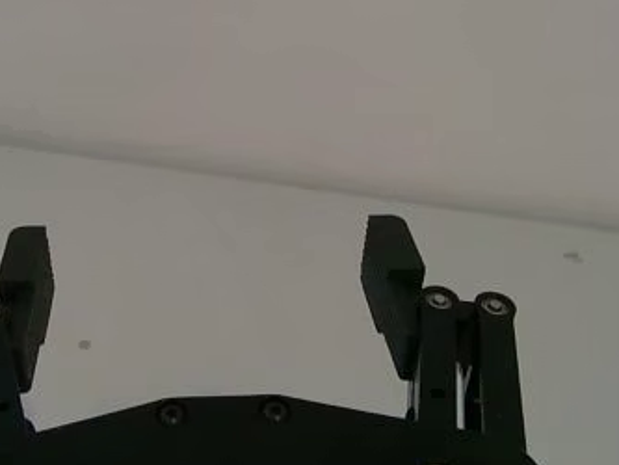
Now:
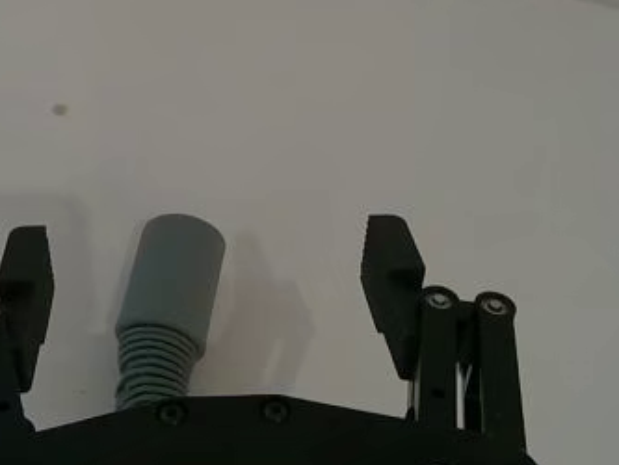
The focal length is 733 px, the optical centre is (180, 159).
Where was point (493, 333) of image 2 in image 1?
on the gripper
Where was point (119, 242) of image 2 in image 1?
hidden
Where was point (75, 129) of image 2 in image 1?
[98, 359]
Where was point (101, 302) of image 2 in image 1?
out of view
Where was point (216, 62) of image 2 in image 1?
[213, 296]
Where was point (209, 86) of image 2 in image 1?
[208, 315]
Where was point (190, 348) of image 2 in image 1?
out of view
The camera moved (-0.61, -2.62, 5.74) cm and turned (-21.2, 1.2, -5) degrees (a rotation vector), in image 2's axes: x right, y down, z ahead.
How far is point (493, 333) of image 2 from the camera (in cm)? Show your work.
Same point in image 1: it moves with the camera, so can't triangulate
Depth ≈ 14.3 cm
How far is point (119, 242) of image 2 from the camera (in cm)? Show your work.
Same point in image 1: hidden, so can't triangulate
Depth ≈ 24.4 cm
